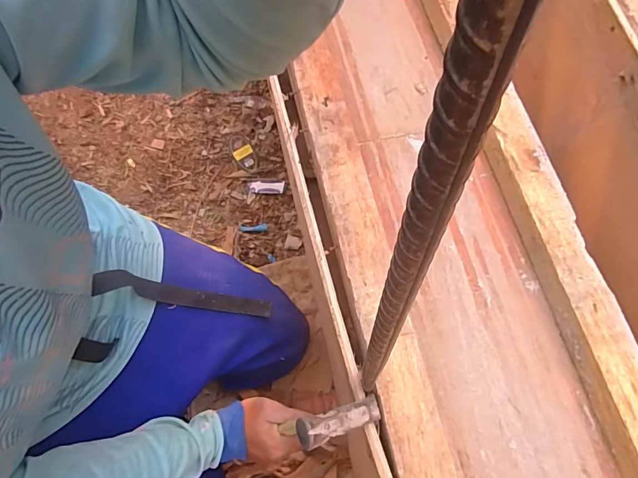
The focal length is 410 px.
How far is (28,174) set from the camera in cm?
25.4

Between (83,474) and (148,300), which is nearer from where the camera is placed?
(83,474)

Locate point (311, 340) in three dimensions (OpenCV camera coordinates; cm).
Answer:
(-1.4, 18.5, 74.7)

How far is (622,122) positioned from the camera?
1.853 feet

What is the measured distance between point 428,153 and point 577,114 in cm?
64.1

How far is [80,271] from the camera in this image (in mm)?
344

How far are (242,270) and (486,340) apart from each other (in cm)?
35.7

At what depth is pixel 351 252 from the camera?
48.4 cm

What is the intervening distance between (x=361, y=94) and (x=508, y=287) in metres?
0.340

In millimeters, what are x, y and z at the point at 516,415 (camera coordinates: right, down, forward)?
(221, 197, 459)

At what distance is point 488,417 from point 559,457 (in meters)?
0.083

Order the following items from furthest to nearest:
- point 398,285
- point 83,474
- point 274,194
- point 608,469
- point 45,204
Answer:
point 274,194 > point 608,469 > point 83,474 > point 45,204 > point 398,285

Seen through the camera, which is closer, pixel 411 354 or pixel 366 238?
pixel 411 354

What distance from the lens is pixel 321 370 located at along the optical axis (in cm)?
72.7

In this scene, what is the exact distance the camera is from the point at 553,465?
1.453 feet

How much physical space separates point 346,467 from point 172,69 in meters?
0.654

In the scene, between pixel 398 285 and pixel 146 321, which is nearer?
pixel 398 285

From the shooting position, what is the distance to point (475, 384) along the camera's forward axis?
0.469 meters

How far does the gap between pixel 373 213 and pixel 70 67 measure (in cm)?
35.7

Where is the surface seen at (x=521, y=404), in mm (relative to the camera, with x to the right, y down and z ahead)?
(229, 187, 464)

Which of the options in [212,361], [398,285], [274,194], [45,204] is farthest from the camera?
[274,194]

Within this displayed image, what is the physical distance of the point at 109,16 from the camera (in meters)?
0.195

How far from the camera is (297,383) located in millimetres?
722
